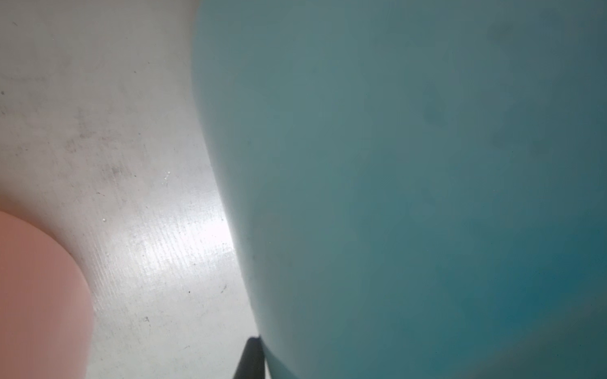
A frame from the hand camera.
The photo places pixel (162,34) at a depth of 17.6 cm.
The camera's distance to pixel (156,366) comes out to 25.7 cm.
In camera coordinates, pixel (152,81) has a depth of 18.1 cm.
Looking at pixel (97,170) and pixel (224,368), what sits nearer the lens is pixel (97,170).
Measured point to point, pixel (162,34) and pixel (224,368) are 31.4 cm apart.
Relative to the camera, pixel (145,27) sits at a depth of 17.0 cm.
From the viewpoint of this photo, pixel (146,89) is 18.1 cm away.
